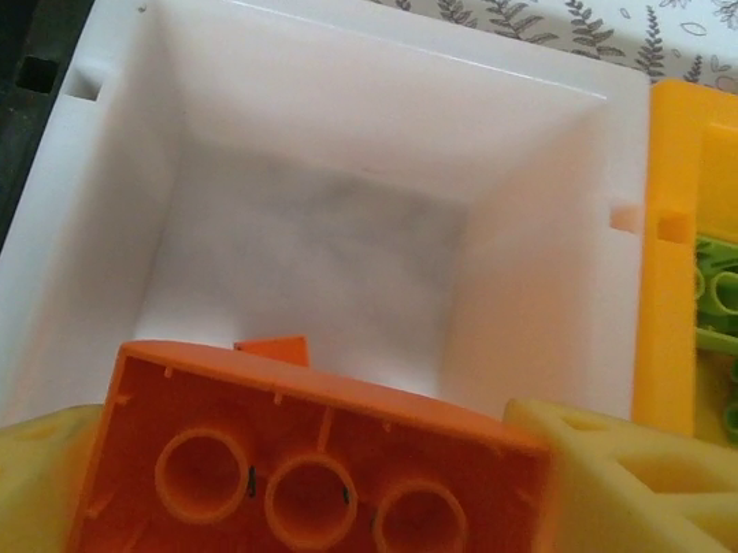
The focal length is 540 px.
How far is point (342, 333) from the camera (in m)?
0.172
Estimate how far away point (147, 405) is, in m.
0.080
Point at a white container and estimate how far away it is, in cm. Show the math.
Position in the image: (355, 19)
Endpoints: (22, 194), (641, 235)
Apparent span = √((641 − 22)² + (235 − 194)²) = 620 px
Real span ≈ 12.1 cm
Depth = focal length × real span / apparent span = 540 × 12.1 / 620 = 10.5 cm
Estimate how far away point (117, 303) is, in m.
0.136
